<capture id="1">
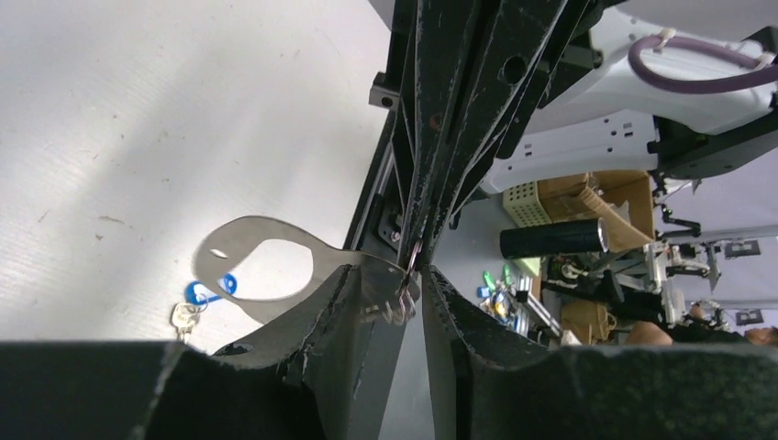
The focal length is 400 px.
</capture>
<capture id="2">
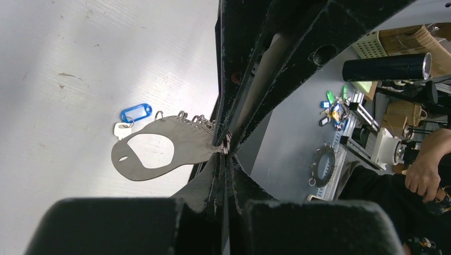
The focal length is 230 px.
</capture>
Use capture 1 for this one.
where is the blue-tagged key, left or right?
left

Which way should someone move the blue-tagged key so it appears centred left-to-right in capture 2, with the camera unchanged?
right

